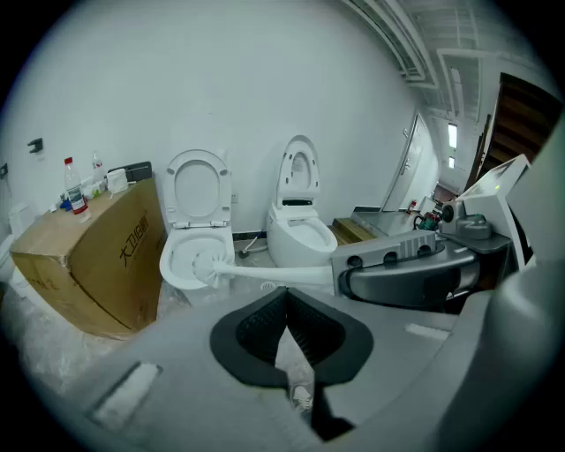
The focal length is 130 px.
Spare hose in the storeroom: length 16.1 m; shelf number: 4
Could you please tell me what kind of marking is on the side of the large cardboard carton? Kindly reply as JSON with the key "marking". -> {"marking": "dark Chinese characters"}
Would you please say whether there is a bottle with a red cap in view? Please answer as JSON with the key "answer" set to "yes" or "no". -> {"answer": "yes"}
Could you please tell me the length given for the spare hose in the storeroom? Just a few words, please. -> 16.1 m
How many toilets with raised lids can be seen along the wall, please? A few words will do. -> Two toilets
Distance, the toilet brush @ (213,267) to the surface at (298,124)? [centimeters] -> Around 113.7 centimetres.
